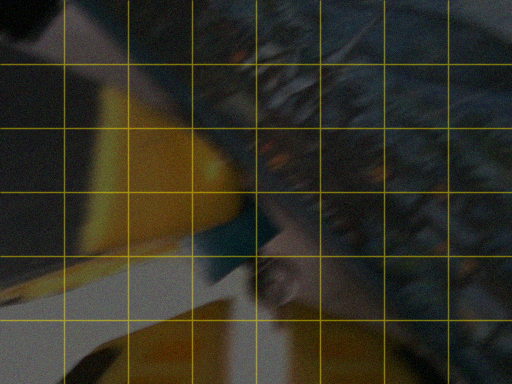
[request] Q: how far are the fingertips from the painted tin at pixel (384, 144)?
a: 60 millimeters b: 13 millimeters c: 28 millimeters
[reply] a
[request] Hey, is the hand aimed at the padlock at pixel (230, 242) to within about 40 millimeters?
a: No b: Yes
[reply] b
